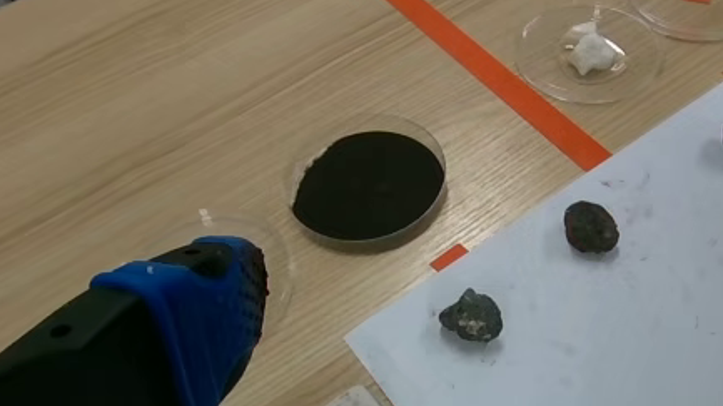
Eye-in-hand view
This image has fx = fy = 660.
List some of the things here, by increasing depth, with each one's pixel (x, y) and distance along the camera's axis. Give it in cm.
dark rock: [475, 316], 30.0 cm
dark rock: [590, 228], 32.4 cm
petri dish: [202, 221], 36.0 cm
black powder: [368, 186], 36.2 cm
white cotton piece: [591, 52], 39.3 cm
petri dish: [545, 47], 41.7 cm

